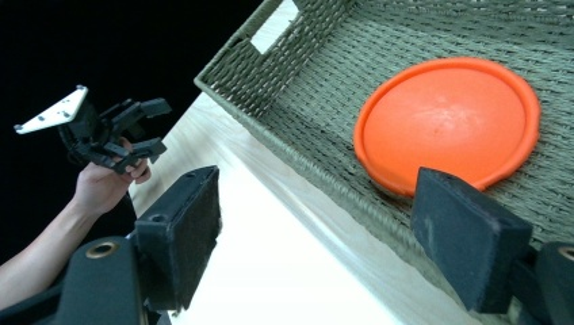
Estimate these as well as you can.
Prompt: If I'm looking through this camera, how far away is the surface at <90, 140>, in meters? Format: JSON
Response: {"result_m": 0.409}

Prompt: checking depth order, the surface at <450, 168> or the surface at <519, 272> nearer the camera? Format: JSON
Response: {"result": "surface at <519, 272>"}

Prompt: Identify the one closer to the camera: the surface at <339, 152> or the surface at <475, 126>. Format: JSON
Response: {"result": "surface at <475, 126>"}

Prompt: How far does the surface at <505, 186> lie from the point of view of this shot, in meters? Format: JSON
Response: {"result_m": 0.231}

